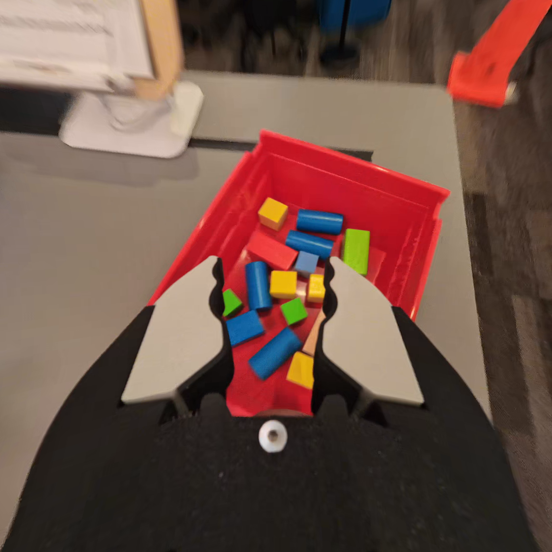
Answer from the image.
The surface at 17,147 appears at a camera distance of 41 centimeters.
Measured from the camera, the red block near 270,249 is 30 centimeters away.
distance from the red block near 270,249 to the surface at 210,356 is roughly 24 centimeters
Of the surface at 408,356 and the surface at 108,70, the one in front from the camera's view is the surface at 408,356.
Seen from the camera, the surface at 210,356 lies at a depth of 7 centimeters.
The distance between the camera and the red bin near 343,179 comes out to 27 centimeters.
